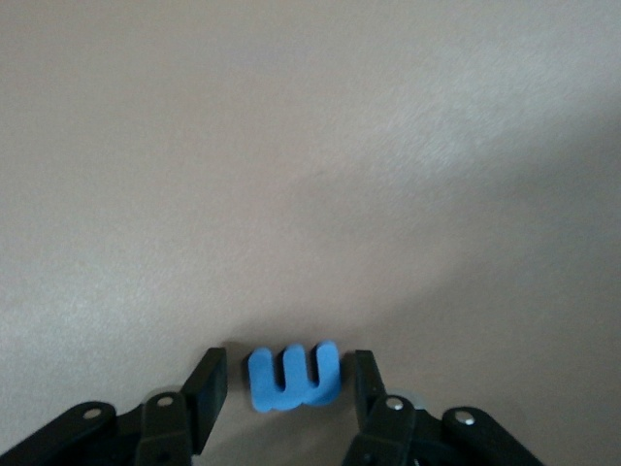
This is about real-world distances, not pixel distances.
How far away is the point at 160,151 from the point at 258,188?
1.77 inches

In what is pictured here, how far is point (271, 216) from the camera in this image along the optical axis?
0.525 feet

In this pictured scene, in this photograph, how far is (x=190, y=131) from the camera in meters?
0.161

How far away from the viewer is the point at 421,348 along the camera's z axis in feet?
0.521

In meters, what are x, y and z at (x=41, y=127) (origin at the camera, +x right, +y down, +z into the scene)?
(-0.117, -0.047, 0.160)

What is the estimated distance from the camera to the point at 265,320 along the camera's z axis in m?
0.159

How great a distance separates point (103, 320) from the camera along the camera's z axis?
0.518 ft

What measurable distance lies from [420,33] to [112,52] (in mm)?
134

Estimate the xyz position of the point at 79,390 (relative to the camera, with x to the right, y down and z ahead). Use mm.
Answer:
(-99, 65, 157)

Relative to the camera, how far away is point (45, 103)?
0.525 ft

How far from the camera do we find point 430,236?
0.160 meters

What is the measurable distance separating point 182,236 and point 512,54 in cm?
16.3

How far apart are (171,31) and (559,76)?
0.559ft

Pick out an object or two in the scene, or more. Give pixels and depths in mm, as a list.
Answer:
- blue lowercase letter [292,378]: 151 mm

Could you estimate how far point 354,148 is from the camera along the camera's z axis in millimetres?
161
